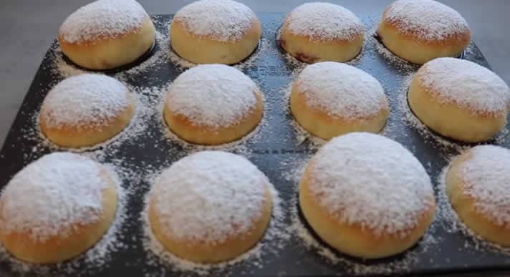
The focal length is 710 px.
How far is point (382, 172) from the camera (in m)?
0.412
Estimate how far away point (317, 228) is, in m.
0.410
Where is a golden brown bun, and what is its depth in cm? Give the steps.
Position in the image: (357, 233)
Edges: (304, 215), (412, 245)
Apparent size = √((412 - 304)² + (245 - 215)²) = 112 px
True size ≈ 6.4 cm
Depth = focal length × true size / apparent size = 710 × 6.4 / 112 = 40.6 cm
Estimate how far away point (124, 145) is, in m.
0.456
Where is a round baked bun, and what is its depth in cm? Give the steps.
Position in the image: (367, 195)
Edges: (306, 169), (430, 222)
Apparent size = √((430 - 306)² + (222 - 169)²) = 135 px
True size ≈ 7.7 cm
Depth = focal length × true size / apparent size = 710 × 7.7 / 135 = 40.5 cm
